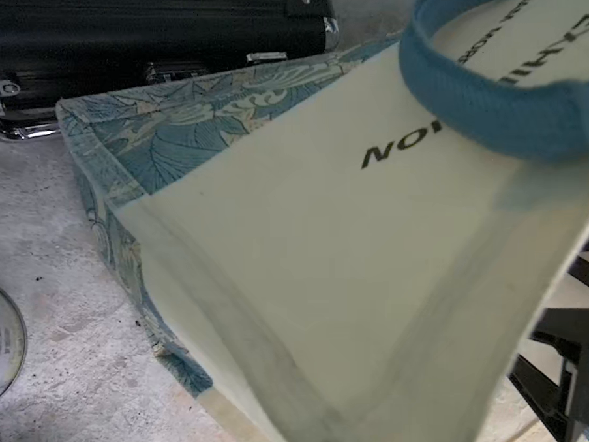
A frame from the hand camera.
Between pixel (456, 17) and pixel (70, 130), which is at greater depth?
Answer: pixel (70, 130)
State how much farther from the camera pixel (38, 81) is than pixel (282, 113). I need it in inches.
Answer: 2.9
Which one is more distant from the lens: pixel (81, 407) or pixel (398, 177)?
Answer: pixel (81, 407)
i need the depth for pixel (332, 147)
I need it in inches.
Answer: 5.6
